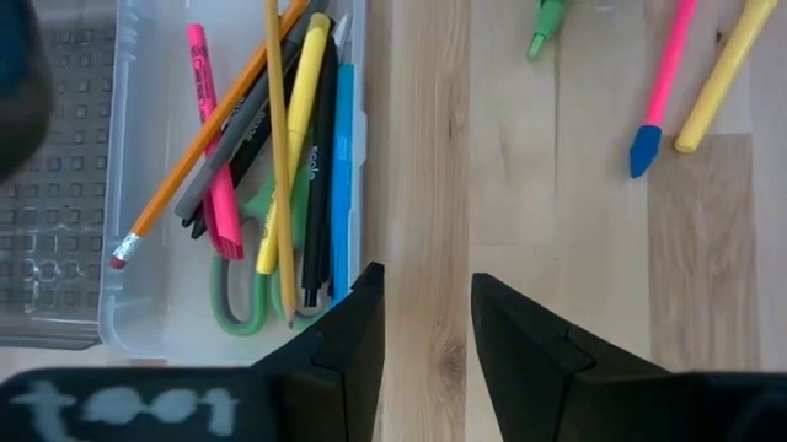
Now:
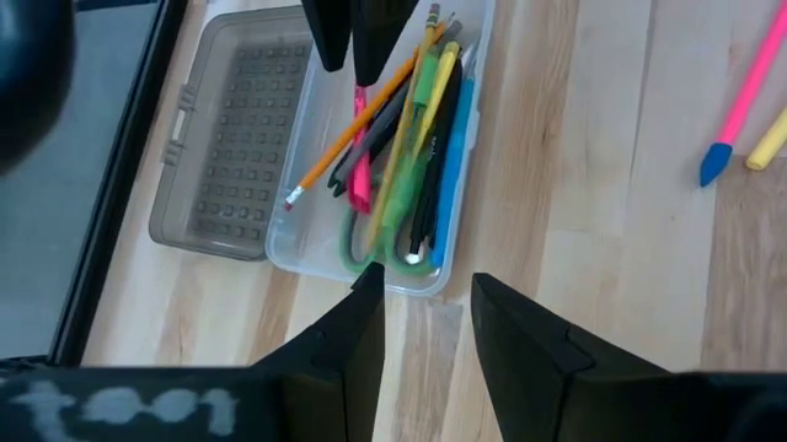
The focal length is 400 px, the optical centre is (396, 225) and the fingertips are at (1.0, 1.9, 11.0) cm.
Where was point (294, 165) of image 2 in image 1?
[123, 199]
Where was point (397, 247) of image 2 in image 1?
[290, 296]
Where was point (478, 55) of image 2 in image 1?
[354, 28]
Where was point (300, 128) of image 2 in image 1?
[123, 144]
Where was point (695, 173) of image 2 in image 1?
[624, 163]
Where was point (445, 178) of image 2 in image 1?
[335, 199]
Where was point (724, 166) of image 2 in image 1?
[656, 152]
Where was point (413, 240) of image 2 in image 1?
[307, 288]
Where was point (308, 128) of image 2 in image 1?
[135, 143]
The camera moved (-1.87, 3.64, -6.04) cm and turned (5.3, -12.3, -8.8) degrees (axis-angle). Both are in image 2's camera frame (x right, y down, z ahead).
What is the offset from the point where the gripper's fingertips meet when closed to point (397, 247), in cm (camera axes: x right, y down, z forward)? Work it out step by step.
Match in image 1: (290, 296)
Lens distortion: small
With the camera's turn undone = (290, 296) rotated by (-5.3, 12.3, 8.8) degrees = (365, 321)
Disparity in y = 321 - 247 = 74 px
Pixels from centre = 321 - 225 = 96 px
Depth = (focal length × move down - pixels from centre × move ahead) / disparity = (400 × 3.64 - 96 × (-6.04)) / 74 = (1456 - (-579.84)) / 74 = 2035.84 / 74 = 27.5 cm
Right of the camera = (x - centre x) × depth / focal length = (397 - 396) × 27.5 / 400 = 0.1 cm
Down from the camera = (y - centre y) × depth / focal length = (247 - 225) × 27.5 / 400 = 1.5 cm
Offset = (right, down, depth) - fingertips = (0.1, 1.5, 27.5) - (1.0, 1.9, 11.0) = (-0.9, -0.4, 16.5) cm
Would the fingertips close on that exact spot? no
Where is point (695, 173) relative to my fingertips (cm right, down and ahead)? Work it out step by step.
Match in image 1: (624, 163)
Lens distortion: small
With the camera's turn undone = (624, 163) rotated by (-5.3, 12.3, 8.8) degrees = (759, 242)
Disparity in y = 242 - 173 = 69 px
Pixels from centre = 242 - 225 = 17 px
Depth = (focal length × move down - pixels from centre × move ahead) / disparity = (400 × 3.64 - 17 × (-6.04)) / 69 = (1456 - (-102.68)) / 69 = 1558.68 / 69 = 22.6 cm
Right of the camera ≈ 17.1 cm
Down from the camera ≈ -3.0 cm
Offset = (right, down, depth) - fingertips = (17.1, -3.0, 22.6) - (1.0, 1.9, 11.0) = (16.1, -4.9, 11.6) cm
Would the fingertips close on that exact spot? no
